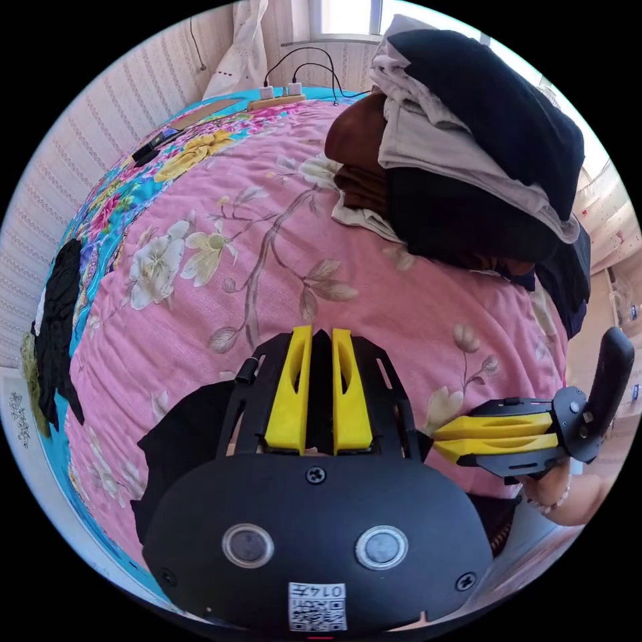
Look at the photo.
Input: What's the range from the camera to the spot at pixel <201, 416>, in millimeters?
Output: 140 millimeters
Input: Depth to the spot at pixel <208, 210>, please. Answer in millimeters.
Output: 186 millimeters
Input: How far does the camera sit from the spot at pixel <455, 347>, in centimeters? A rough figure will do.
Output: 15 centimeters
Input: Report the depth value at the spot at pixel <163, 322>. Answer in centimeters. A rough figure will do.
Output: 16 centimeters
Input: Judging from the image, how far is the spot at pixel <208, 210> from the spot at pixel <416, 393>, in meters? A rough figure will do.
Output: 0.31 meters
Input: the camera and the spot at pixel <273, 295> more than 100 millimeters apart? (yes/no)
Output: yes
